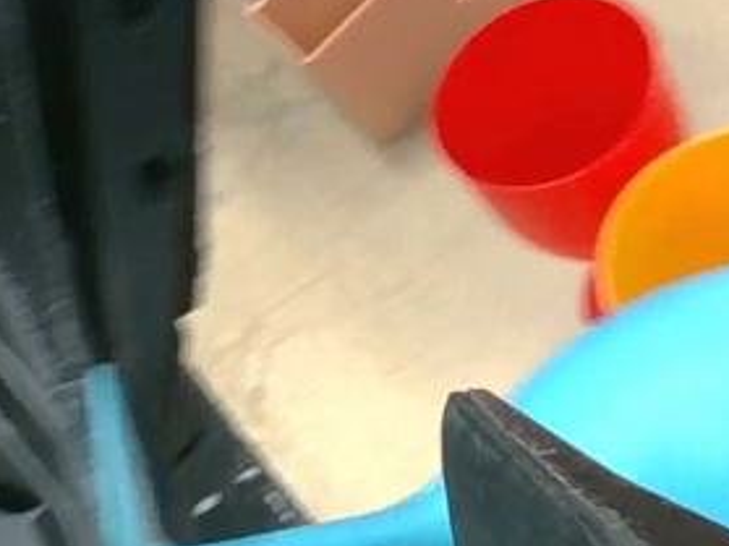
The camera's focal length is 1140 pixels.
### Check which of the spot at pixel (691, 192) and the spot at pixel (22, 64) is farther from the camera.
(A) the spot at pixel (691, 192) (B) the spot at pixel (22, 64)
(A) the spot at pixel (691, 192)

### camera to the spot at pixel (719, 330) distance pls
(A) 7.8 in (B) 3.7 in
(A) 7.8 in

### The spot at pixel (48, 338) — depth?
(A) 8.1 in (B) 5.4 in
(A) 8.1 in

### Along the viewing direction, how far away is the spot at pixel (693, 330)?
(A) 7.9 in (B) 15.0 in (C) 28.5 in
(A) 7.9 in

